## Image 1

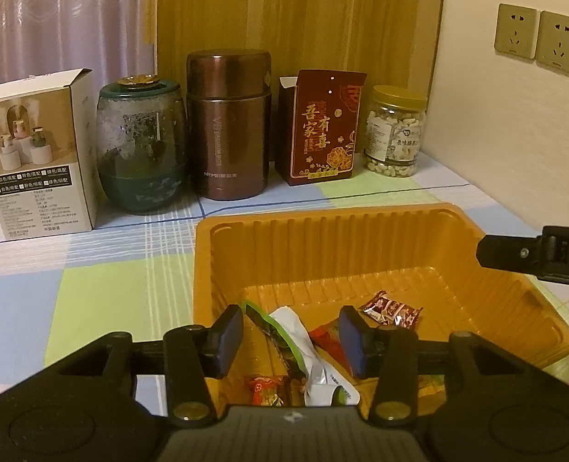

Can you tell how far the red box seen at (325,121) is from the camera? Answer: 455 mm
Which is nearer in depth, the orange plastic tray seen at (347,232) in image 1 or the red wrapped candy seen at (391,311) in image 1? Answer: the red wrapped candy
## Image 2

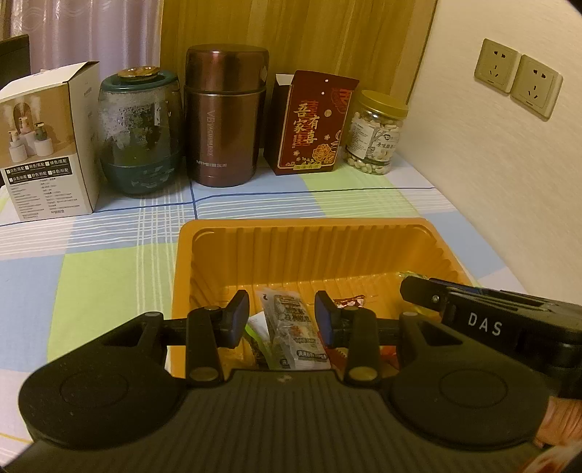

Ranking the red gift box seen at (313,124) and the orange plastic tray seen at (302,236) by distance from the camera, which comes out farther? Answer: the red gift box
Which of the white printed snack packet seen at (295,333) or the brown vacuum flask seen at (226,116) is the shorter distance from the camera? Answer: the white printed snack packet
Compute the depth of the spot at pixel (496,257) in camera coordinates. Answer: 364 mm
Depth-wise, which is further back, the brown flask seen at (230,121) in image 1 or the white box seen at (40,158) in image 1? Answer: the brown flask
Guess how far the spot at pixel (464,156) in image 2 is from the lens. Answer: 419 mm
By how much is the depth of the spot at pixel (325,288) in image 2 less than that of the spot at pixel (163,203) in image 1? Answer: 140 mm
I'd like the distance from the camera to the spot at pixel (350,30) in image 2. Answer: 365 mm
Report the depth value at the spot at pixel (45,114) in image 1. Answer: 285 mm
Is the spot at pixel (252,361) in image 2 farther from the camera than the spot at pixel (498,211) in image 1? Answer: no
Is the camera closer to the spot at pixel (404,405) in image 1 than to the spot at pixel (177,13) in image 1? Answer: yes
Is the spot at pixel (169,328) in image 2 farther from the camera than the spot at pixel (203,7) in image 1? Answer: no
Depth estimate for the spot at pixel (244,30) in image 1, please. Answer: 432 mm
